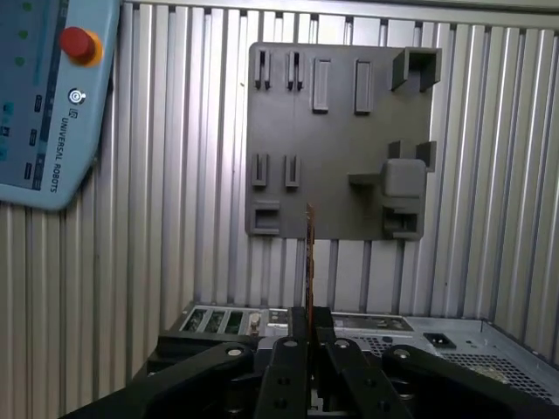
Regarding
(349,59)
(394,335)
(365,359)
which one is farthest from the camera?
(349,59)

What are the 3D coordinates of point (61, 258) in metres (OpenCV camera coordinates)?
(-0.257, 0.054, 0.402)

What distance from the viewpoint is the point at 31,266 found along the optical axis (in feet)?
1.326

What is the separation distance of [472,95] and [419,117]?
70mm

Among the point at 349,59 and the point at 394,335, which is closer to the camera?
the point at 394,335

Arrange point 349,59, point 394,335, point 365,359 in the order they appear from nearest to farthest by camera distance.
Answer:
point 365,359 → point 394,335 → point 349,59

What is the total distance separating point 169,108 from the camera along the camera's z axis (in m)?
0.387

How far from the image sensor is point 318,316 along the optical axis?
14.7 cm

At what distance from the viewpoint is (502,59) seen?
1.275 feet

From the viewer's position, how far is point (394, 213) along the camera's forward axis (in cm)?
37.5

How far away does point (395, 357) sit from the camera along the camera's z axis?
0.110 m

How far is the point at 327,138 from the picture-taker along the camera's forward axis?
38.4 centimetres

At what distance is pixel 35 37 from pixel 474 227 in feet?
1.709

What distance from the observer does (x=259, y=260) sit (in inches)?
15.86

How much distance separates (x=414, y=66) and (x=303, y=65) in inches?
4.78

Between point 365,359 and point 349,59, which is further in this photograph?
point 349,59

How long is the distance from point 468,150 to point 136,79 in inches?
15.21

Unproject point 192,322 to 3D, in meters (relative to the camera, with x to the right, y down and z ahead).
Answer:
(-0.090, 0.112, 0.352)

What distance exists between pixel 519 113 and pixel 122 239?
0.480 meters

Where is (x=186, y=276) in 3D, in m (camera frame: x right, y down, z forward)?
(-0.109, 0.073, 0.401)

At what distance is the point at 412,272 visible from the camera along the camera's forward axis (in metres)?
0.407

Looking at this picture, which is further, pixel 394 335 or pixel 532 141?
pixel 532 141

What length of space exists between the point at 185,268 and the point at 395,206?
24.9 cm
